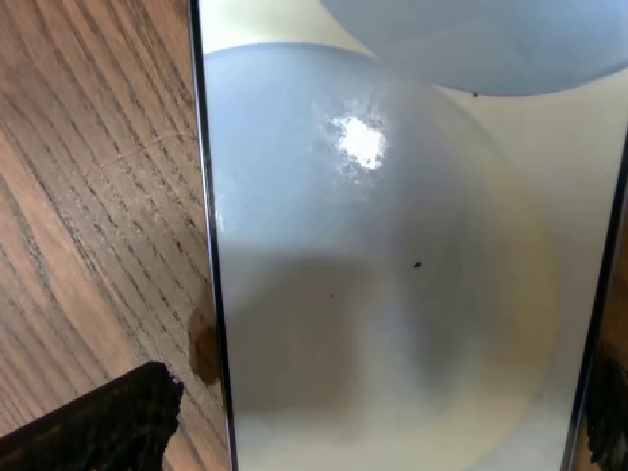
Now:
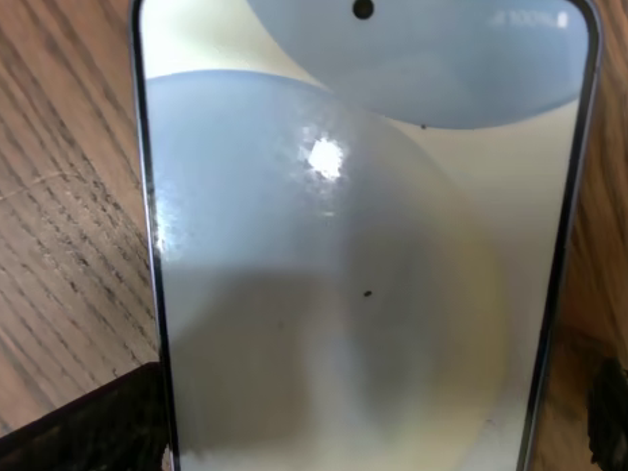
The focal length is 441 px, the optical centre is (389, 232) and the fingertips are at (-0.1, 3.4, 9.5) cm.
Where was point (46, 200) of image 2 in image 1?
[161, 160]
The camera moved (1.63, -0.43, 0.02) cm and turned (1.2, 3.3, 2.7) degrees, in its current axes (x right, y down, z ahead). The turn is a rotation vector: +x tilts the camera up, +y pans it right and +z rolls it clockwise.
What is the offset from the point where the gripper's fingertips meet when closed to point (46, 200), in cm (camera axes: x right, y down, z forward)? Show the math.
Same point in image 1: (161, 160)
Lens distortion: small
Corrected for the turn = (161, 160) rotated by (-1.2, -3.3, -2.7) degrees = (125, 179)
Shift in x = 125 − 46 = 79 px
Pixels from centre = 125 − 389 = -264 px
Depth = (focal length × move right − pixels from centre × move ahead) / shift = (441 × 1.63 − (-264) × 0.02) / 79 = (718.83 − (-5.28)) / 79 = 724.11 / 79 = 9.2 cm
Right of the camera = (x − centre x) × depth / focal length = (46 − 389) × 9.2 / 441 = -7.2 cm
Down from the camera = (y − centre y) × depth / focal length = (200 − 232) × 9.2 / 441 = -0.7 cm
Offset = (right, down, depth) − fingertips = (-7.2, -0.7, 9.2) − (-0.1, 3.4, 9.5) = (-7.1, -4.1, -0.3) cm
Between the fingers? no
